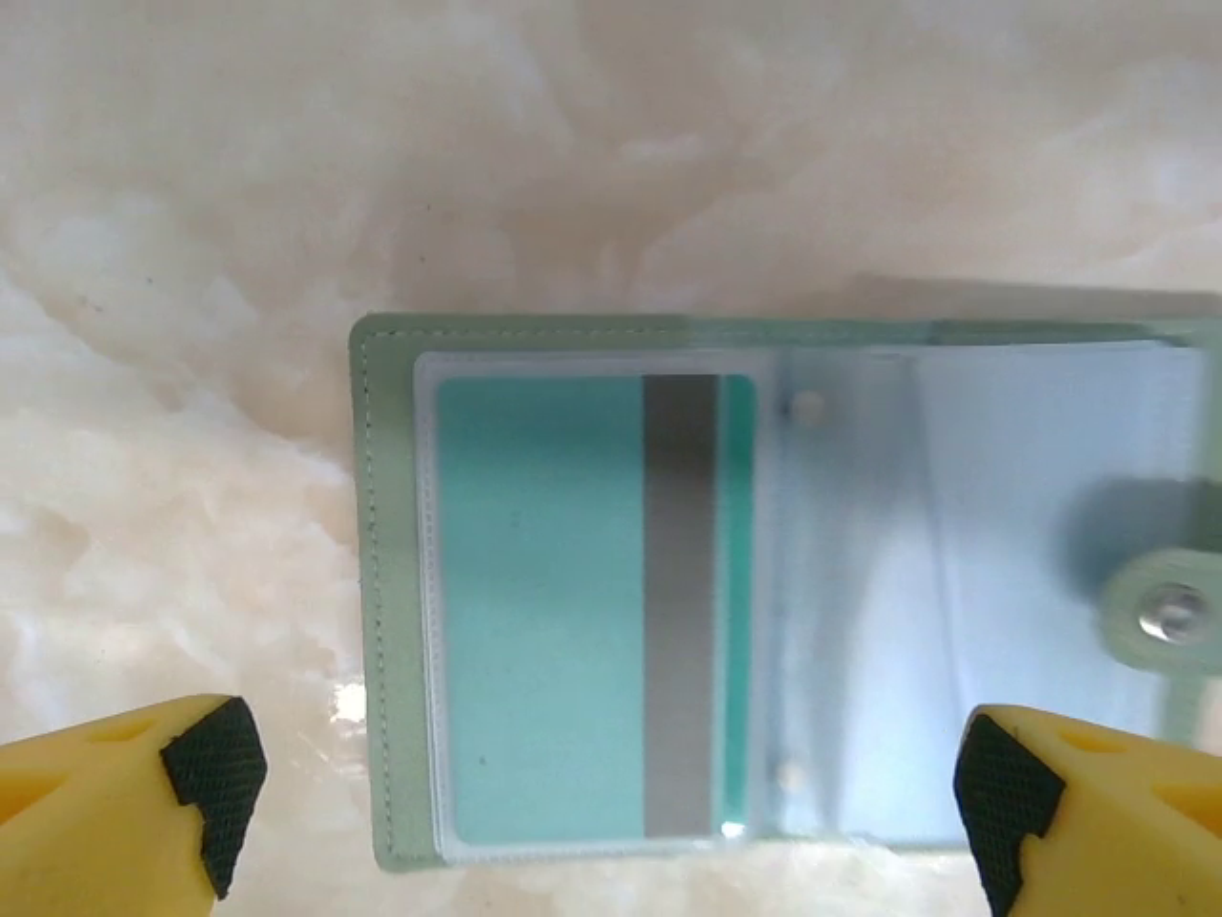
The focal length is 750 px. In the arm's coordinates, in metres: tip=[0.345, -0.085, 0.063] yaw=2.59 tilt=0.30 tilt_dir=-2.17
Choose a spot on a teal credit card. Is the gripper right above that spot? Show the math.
Teal credit card: pixel (545, 612)
Going straight down, the gripper lands at: (600, 622)
Error right in the picture: about -0.010 m
Error up in the picture: about 0.002 m
Picture right, in the arm's axes = (cos(yaw), sin(yaw)) = (cos(2.59), sin(2.59)) = (-0.852, 0.524)
Picture up, in the arm's axes = (-sin(yaw), cos(yaw)) = (-0.524, -0.852)
Move = error right * picture right + error up * picture up = -0.010 * (-0.852, 0.524) + 0.002 * (-0.524, -0.852) = (0.007, -0.007) m
New position = tip + move = (0.345, -0.085) + (0.007, -0.007) = (0.352, -0.092) m
Distance to move = sqrt(0.007^2 + (-0.007)^2) = 0.010 m
Lined up (within 0.02 m)? 0.010 < 0.02, so yes
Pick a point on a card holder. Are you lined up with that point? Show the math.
Card holder: pixel (388, 574)
Going straight down, the gripper lands at: (600, 622)
Error right in the picture: about -0.042 m
Error up in the picture: about 0.005 m
Picture right, in the arm's axes = (cos(yaw), sin(yaw)) = (cos(2.59), sin(2.59)) = (-0.852, 0.524)
Picture up, in the arm's axes = (-sin(yaw), cos(yaw)) = (-0.524, -0.852)
Move = error right * picture right + error up * picture up = -0.042 * (-0.852, 0.524) + 0.005 * (-0.524, -0.852) = (0.033, -0.026) m
New position = tip + move = (0.345, -0.085) + (0.033, -0.026) = (0.378, -0.111) m
Distance to move = sqrt(0.033^2 + (-0.026)^2) = 0.042 m
Lined up (within 0.02 m)? 0.042 >= 0.02, so no
